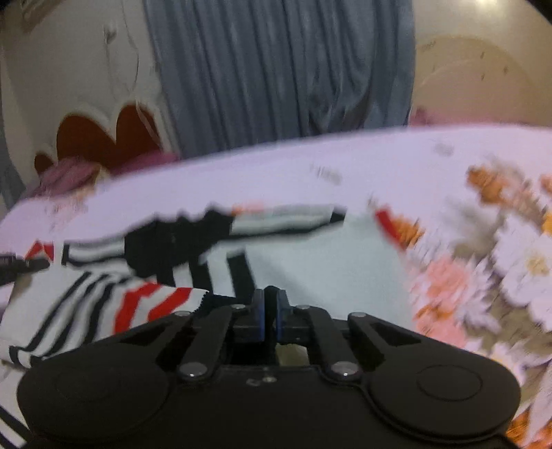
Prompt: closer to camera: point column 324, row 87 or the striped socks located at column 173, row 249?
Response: the striped socks located at column 173, row 249

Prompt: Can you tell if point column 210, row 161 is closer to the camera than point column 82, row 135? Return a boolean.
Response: true

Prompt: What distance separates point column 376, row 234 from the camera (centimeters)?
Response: 21.8 cm

